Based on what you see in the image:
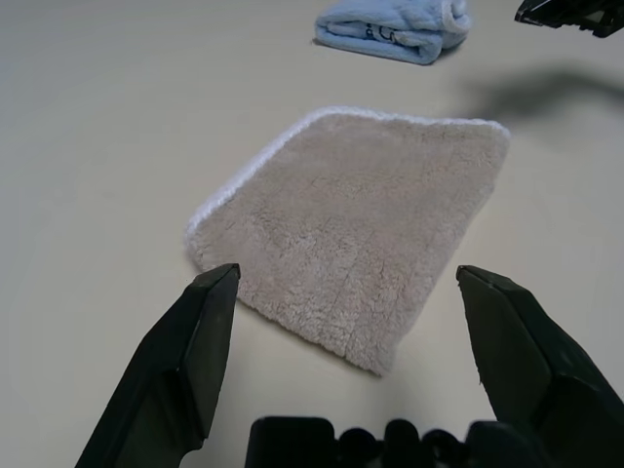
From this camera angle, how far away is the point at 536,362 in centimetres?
7.8

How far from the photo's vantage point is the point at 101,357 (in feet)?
0.637

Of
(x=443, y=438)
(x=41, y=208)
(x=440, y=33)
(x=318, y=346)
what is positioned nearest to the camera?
(x=443, y=438)

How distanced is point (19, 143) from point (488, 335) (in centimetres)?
38.6

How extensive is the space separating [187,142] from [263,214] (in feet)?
0.413

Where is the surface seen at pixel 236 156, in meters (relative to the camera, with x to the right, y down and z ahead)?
(-0.060, -0.064, 0.308)

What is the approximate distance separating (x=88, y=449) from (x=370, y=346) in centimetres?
14.6

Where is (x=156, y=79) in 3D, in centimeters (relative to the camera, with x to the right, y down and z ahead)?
(-16.3, -16.5, 40.2)

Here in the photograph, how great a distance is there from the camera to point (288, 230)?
230mm

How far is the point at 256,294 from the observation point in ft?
0.696

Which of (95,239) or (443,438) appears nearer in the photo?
(443,438)

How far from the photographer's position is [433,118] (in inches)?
13.44

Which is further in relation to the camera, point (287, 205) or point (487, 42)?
point (487, 42)

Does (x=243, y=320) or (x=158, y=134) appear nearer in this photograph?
(x=243, y=320)

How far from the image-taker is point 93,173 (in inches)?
11.66

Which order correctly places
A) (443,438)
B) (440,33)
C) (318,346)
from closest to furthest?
1. (443,438)
2. (318,346)
3. (440,33)

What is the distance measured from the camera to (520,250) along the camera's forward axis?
0.783 feet

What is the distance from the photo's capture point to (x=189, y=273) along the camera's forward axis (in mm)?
229

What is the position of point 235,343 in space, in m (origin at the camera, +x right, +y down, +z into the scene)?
(-0.039, 0.055, 0.198)

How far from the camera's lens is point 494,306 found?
0.098 metres

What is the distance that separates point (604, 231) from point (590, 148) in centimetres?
9.7

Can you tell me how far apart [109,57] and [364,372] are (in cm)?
45.5

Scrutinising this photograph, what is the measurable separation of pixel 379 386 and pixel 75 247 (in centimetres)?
20.4
